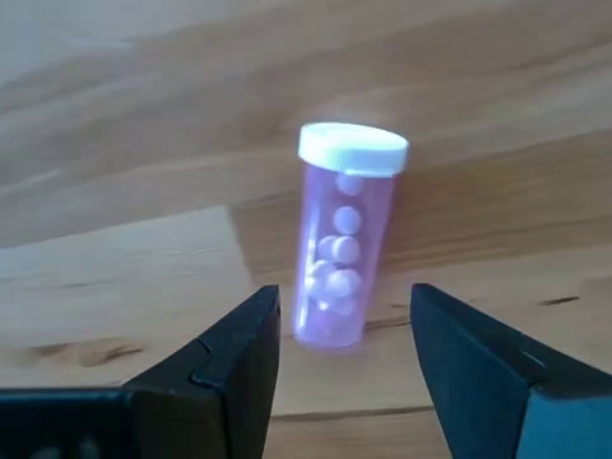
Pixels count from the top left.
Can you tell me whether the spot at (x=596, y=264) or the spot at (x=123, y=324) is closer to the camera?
spot at (x=596, y=264)
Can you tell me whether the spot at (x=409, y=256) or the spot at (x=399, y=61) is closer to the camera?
spot at (x=399, y=61)
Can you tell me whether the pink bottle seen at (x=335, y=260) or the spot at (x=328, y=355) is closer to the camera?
pink bottle seen at (x=335, y=260)
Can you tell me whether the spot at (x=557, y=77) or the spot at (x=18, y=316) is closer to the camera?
spot at (x=557, y=77)
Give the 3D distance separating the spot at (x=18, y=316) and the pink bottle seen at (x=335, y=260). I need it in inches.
5.3
